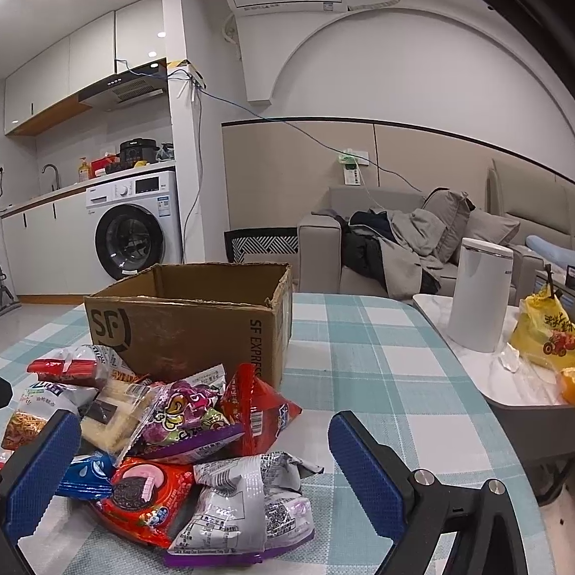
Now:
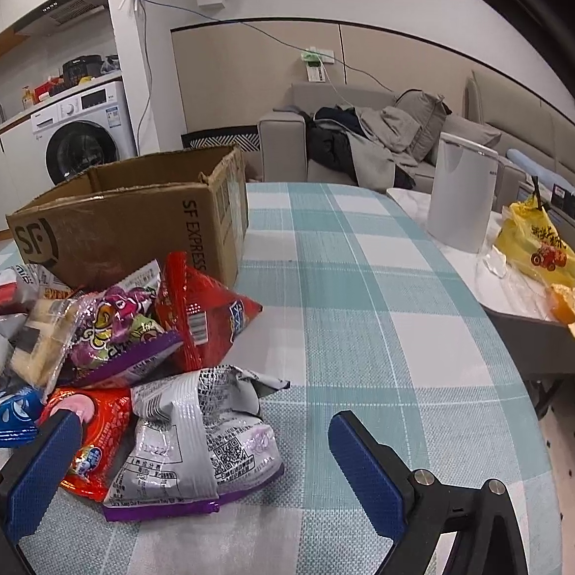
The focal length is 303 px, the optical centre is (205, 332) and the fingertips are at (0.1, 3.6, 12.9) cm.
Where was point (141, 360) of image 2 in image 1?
[207, 444]
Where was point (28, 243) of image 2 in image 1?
[101, 326]
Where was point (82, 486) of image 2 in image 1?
[148, 536]
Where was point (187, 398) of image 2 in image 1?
[253, 474]
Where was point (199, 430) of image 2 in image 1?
[260, 497]
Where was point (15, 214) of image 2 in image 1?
[94, 298]
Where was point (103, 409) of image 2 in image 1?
[171, 479]
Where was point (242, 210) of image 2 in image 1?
[289, 324]
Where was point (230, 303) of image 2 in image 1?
[280, 405]
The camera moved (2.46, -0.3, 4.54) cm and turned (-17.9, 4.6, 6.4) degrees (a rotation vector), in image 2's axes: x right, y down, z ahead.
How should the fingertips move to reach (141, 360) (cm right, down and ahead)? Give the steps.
Same point in image 1: (207, 444)
Lens distortion: small
Without the rotation = (207, 444) rotated by (17.9, -4.6, -6.4) degrees = (190, 345)
Shift in x = 190 - 141 = 49 px
Pixels from centre = 190 - 205 = -15 px
Depth = (focal length × move right - pixels from centre × move ahead) / shift = (303 × 2.46 - (-15) × 4.54) / 49 = (745.38 - (-68.1)) / 49 = 813.48 / 49 = 16.6 cm
Right of the camera = (x - centre x) × depth / focal length = (141 - 205) × 16.6 / 303 = -3.5 cm
Down from the camera = (y - centre y) × depth / focal length = (360 - 332) × 16.6 / 303 = 1.5 cm
From the fingertips = (right, down, depth) - fingertips = (-3.5, 1.5, 16.6) - (0.1, 3.6, 12.9) = (-3.6, -2.1, 3.7) cm
Would closing now pinch that exact spot? no
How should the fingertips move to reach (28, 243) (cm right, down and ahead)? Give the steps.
Same point in image 1: (101, 326)
Lens distortion: too large to triangulate
Estimated depth ≈ 23.3 cm
Right of the camera ≈ -16.2 cm
Down from the camera ≈ -8.1 cm
From the fingertips = (right, down, depth) - fingertips = (-16.2, -8.1, 23.3) - (0.1, 3.6, 12.9) = (-16.3, -11.7, 10.4) cm
Would closing now pinch that exact spot? no
